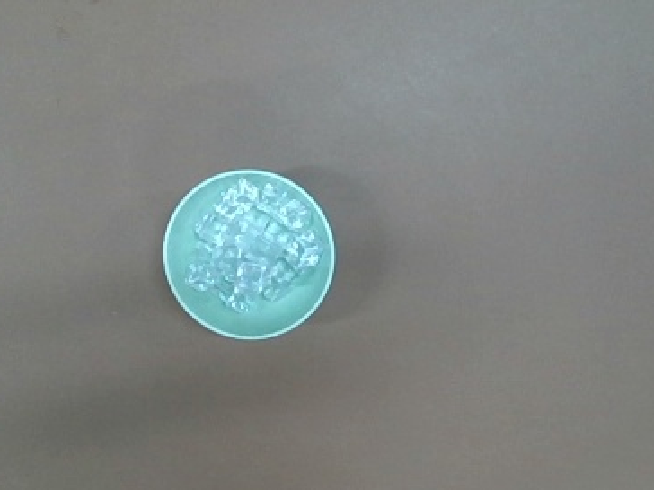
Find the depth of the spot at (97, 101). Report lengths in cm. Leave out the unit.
58.1
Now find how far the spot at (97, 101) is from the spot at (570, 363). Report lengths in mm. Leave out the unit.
460
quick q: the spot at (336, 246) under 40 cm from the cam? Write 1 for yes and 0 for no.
0
